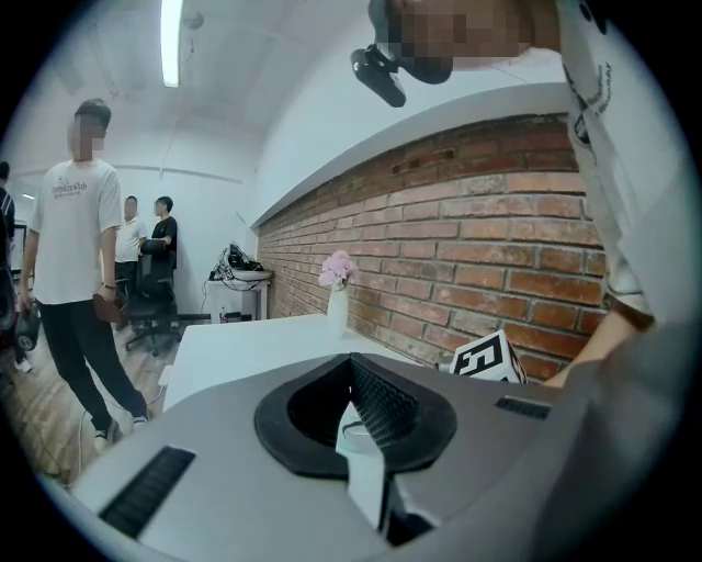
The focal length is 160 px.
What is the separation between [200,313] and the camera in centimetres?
190.6

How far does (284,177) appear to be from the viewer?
101.9 cm

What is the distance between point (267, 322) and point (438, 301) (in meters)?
0.648

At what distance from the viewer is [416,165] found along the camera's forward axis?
0.463m

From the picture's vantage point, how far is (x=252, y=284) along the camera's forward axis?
1.500 m

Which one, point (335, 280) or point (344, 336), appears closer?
point (335, 280)

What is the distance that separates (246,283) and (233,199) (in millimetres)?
1535

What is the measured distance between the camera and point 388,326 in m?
0.539

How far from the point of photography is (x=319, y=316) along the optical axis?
0.804 metres

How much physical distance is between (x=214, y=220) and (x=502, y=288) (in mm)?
2916

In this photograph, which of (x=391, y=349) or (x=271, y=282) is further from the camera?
(x=271, y=282)

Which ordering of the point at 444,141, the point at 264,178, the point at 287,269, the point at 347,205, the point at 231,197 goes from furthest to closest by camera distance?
the point at 231,197, the point at 264,178, the point at 287,269, the point at 347,205, the point at 444,141

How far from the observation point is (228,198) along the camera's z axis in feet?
6.559

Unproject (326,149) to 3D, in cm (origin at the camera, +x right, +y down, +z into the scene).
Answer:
(-9.8, -54.4, 61.0)

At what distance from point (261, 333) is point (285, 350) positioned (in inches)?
5.97

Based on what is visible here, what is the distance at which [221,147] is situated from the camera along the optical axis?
1.727 m

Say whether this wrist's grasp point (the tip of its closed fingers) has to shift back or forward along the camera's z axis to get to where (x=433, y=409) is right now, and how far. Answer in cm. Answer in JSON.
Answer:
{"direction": "back", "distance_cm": 6.0}

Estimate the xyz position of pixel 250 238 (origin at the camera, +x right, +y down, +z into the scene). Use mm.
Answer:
(-1522, -576, 2314)

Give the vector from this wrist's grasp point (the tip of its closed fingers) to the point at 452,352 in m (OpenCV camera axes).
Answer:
(0.267, 0.152, 0.265)

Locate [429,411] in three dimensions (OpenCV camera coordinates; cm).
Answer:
(3.1, 5.2, 5.0)

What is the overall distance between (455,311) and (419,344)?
5.79 inches

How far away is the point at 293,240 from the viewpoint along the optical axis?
1208 millimetres

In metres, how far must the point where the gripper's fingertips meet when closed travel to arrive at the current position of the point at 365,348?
0.463

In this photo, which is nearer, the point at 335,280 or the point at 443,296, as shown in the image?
the point at 443,296

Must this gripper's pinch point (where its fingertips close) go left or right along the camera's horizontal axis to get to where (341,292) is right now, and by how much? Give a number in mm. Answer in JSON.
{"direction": "left", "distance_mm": 34}

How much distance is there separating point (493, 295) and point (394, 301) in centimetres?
28.8

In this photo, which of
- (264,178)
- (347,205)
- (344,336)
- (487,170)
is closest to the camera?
(487,170)
